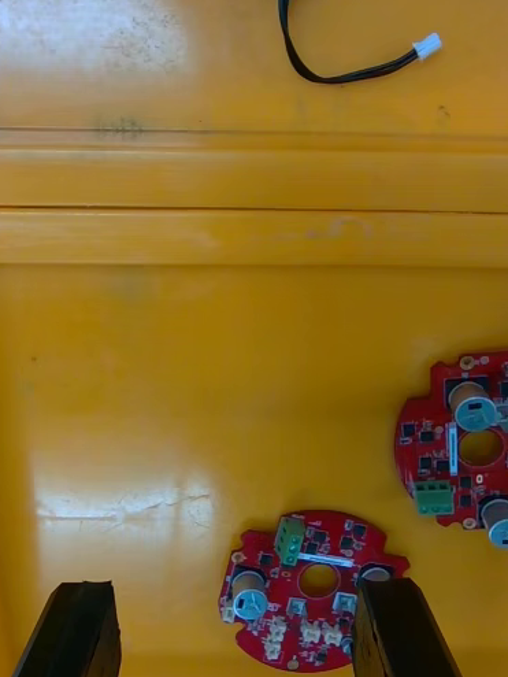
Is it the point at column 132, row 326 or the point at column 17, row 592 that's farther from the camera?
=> The point at column 17, row 592
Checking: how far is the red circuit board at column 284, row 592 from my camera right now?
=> 26.3cm
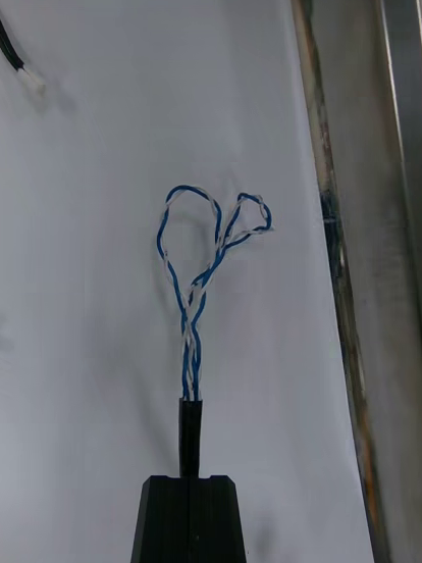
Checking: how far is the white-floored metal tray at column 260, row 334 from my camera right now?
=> 13.9cm
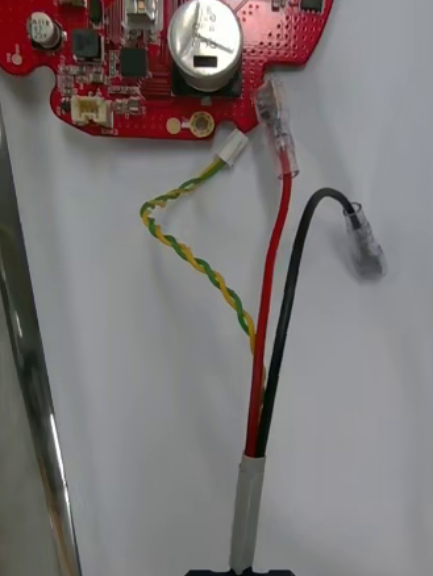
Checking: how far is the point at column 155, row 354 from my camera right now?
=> 14.9cm
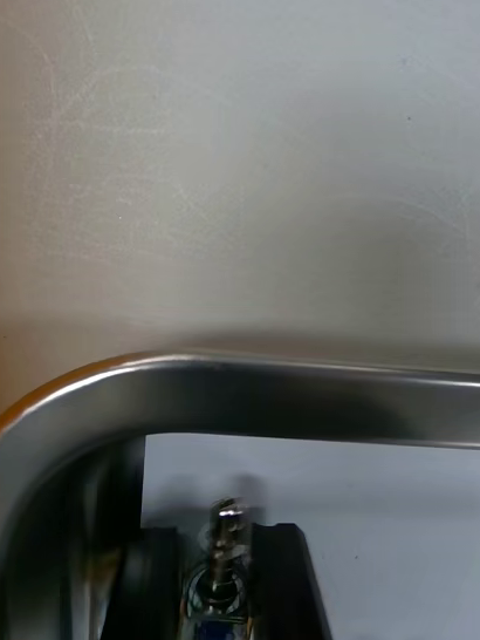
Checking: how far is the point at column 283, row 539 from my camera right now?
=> 9.7cm
